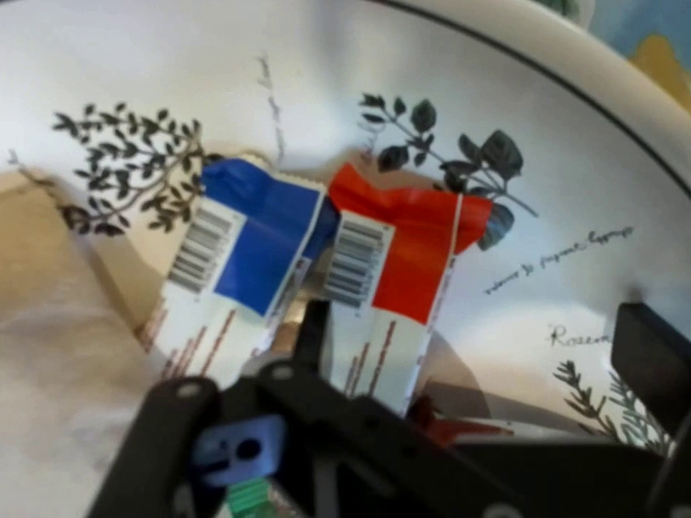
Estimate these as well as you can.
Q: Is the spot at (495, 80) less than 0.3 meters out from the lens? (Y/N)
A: Y.
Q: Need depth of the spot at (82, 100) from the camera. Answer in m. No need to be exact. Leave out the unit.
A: 0.15
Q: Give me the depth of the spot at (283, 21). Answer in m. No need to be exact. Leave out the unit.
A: 0.12
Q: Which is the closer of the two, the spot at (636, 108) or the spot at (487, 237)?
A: spot at (636, 108)
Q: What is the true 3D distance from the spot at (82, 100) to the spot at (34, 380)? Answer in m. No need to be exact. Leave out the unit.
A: 0.08
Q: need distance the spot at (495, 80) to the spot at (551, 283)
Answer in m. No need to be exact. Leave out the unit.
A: 0.07
